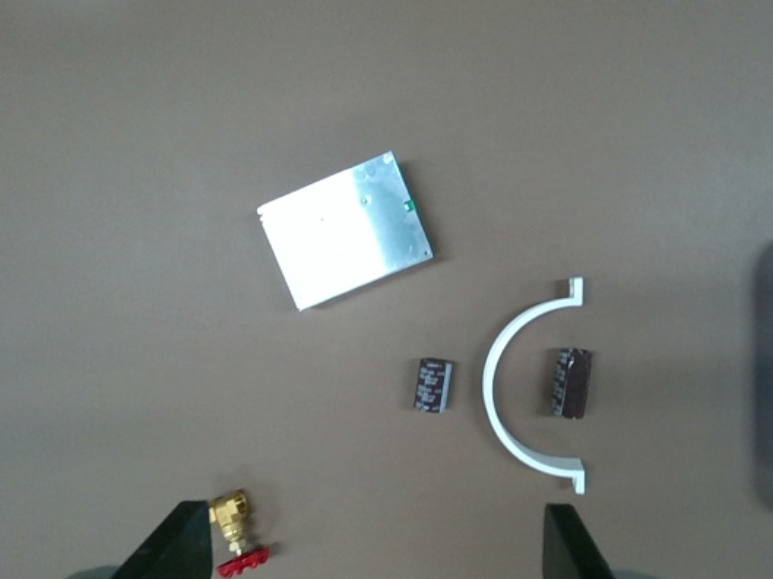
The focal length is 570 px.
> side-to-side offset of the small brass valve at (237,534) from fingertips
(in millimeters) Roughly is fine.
Left by 161 millimetres.
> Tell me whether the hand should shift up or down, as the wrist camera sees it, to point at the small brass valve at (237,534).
Down.
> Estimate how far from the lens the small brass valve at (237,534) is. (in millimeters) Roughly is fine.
550 millimetres.
